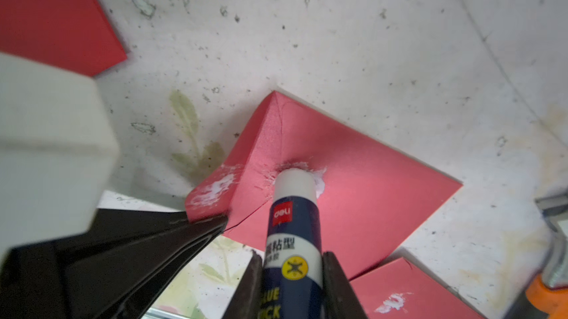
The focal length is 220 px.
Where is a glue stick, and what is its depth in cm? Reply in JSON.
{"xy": [289, 315], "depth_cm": 6.9}
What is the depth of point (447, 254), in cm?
14.4
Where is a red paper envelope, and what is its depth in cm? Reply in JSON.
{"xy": [384, 192], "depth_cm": 12.9}
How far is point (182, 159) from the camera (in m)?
0.139
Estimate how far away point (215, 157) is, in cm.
13.5
